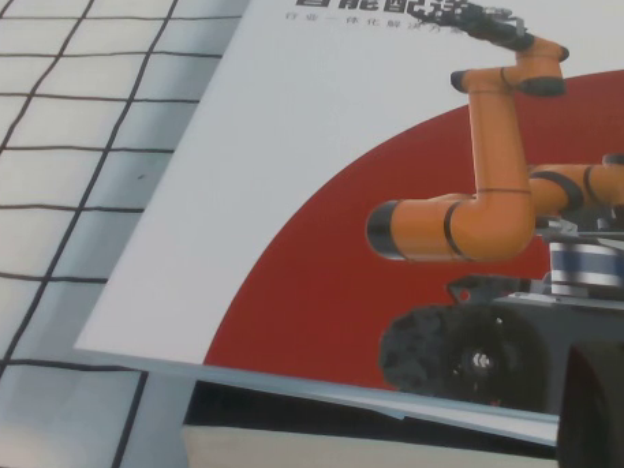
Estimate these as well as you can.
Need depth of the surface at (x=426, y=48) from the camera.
31.6 centimetres
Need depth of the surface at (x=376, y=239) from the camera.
23.9 centimetres
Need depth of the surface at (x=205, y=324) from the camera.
22.2 centimetres
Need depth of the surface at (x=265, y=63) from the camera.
31.4 centimetres
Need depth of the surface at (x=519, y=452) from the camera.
20.9 centimetres
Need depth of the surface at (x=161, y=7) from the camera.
46.5 centimetres
